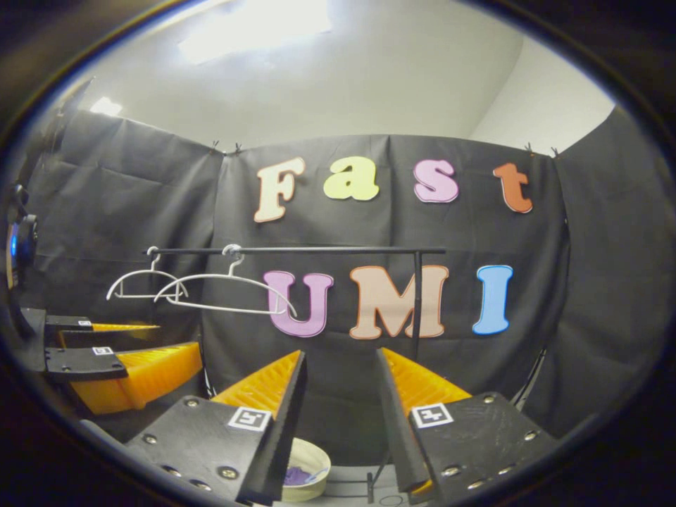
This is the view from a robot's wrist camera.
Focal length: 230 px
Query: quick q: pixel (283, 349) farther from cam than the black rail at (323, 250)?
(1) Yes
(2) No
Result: (1)
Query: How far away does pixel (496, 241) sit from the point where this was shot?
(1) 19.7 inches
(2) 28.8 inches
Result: (2)
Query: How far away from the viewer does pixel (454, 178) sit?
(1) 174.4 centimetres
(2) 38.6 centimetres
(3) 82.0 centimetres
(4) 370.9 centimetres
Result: (3)
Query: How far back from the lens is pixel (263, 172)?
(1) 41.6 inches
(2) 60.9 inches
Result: (1)
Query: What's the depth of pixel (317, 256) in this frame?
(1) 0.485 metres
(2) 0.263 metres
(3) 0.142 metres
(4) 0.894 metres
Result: (4)
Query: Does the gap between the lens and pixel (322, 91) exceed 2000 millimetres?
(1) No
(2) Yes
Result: (1)
